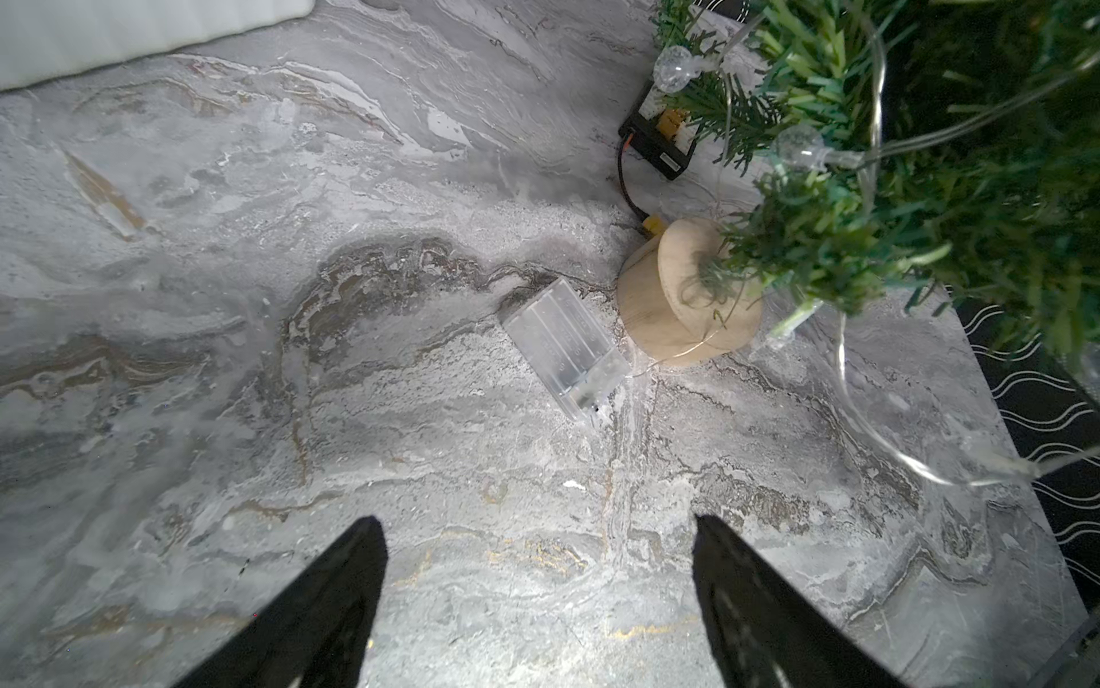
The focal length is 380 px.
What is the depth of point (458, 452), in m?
0.219
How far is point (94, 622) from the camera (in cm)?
15.0
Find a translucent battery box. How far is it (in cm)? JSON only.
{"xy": [563, 342], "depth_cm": 24.5}
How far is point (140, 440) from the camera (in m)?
0.170
